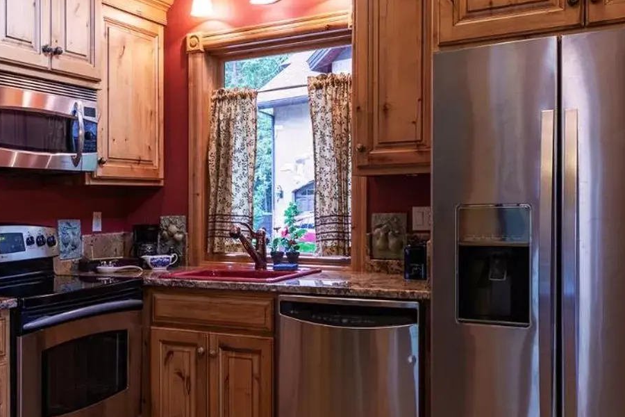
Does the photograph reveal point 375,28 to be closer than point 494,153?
No

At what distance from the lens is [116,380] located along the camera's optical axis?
3082mm

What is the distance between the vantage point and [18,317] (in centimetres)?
252

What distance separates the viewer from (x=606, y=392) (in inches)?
83.7

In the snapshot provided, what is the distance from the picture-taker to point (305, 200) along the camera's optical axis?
12.8 feet

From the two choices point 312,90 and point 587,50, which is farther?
point 312,90

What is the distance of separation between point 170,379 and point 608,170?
6.74ft

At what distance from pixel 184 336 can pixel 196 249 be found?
90 cm

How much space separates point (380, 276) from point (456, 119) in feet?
3.76

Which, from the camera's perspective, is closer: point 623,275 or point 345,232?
point 623,275

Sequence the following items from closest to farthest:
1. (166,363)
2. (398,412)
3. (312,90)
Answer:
(398,412) < (166,363) < (312,90)

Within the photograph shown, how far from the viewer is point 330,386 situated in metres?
2.83

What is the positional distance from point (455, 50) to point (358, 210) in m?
1.28

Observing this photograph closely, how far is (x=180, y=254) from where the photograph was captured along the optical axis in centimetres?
404

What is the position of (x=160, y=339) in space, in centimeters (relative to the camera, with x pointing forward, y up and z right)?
(323, -62, -72)

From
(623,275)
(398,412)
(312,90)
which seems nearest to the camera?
(623,275)

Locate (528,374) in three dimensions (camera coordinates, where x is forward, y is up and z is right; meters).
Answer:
(2.21, -0.51, 0.65)

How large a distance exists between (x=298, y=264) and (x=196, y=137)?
0.96 meters

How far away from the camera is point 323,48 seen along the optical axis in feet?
12.6

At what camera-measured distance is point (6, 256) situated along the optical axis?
3240 millimetres

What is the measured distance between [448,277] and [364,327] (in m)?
0.55

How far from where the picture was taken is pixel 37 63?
2995 mm

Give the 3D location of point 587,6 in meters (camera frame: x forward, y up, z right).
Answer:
(2.36, 0.61, 0.84)
